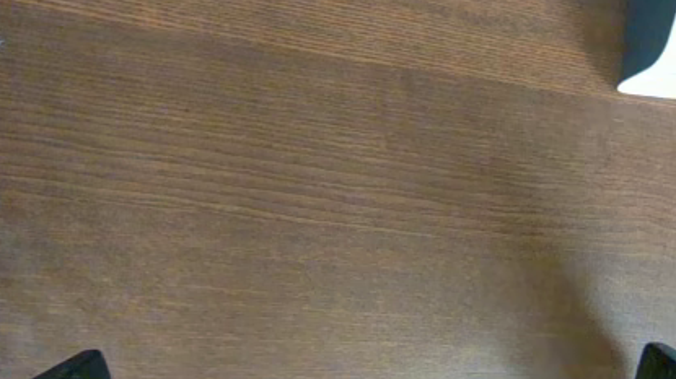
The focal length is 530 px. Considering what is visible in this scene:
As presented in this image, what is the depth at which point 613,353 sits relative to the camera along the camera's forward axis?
0.36 metres

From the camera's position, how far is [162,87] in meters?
0.32

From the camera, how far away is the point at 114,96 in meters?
0.31

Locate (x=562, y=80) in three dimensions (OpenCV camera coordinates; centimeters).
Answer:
(15.2, -7.4, 34.6)

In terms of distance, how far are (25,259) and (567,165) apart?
340 millimetres

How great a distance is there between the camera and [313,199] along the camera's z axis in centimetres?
33.0

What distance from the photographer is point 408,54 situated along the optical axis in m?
0.33

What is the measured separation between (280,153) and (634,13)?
9.89 inches

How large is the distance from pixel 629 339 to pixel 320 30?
0.30 metres

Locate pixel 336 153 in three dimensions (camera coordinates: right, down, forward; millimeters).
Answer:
(0, -22, 330)

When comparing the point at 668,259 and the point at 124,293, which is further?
the point at 668,259

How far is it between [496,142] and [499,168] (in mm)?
17

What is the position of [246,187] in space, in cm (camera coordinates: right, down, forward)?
(-5.4, -0.1, 32.4)

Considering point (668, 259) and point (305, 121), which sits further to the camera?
point (668, 259)

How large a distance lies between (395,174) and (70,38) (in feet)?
0.67

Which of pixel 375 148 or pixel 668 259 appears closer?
pixel 375 148

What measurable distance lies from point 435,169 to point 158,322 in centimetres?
19.3

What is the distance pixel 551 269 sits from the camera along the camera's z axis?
0.35 m

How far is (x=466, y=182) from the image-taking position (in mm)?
341

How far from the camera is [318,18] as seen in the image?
32.6 centimetres

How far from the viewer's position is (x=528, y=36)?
0.34 m
